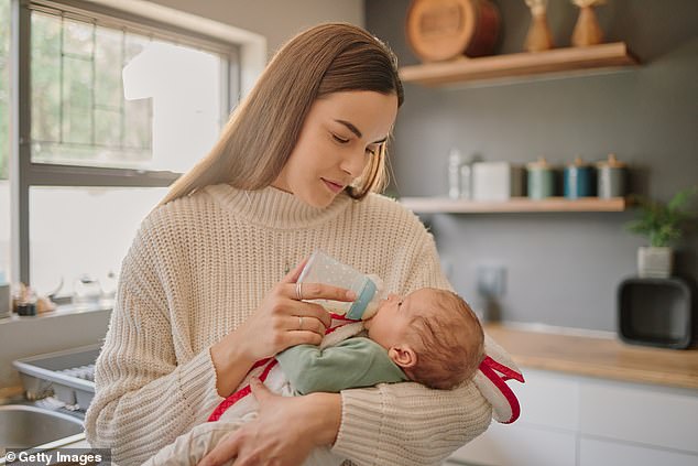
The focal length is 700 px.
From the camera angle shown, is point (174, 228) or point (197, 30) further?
point (197, 30)

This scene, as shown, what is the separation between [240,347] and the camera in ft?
4.00

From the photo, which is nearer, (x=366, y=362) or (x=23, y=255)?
(x=366, y=362)

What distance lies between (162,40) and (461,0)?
1294 mm

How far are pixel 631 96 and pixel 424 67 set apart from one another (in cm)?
90

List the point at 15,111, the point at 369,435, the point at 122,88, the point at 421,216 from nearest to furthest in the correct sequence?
the point at 369,435 → the point at 15,111 → the point at 122,88 → the point at 421,216

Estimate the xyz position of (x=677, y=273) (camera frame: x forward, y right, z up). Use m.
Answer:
(2.93, 1.38, -0.17)

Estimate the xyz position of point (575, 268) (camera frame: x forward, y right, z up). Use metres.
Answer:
(3.14, 1.02, -0.16)

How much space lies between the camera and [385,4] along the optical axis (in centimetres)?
363

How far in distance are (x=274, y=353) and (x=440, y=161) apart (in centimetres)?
244

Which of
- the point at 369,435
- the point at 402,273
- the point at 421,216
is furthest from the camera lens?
the point at 421,216

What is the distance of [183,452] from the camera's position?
1.15 metres

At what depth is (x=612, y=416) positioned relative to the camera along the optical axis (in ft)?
8.14

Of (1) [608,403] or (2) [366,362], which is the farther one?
(1) [608,403]

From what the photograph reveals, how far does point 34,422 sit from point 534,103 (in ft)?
7.91

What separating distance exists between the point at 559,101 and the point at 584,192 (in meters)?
0.46

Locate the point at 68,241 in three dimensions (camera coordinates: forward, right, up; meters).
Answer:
(2.68, -1.07, -0.03)

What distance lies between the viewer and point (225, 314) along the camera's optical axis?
4.46 feet

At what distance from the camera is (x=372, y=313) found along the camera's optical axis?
1.33 m

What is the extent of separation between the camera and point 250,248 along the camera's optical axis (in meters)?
1.41

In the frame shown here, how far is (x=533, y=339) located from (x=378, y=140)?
189 cm

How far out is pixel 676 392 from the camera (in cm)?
239

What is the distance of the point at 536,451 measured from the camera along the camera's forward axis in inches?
103
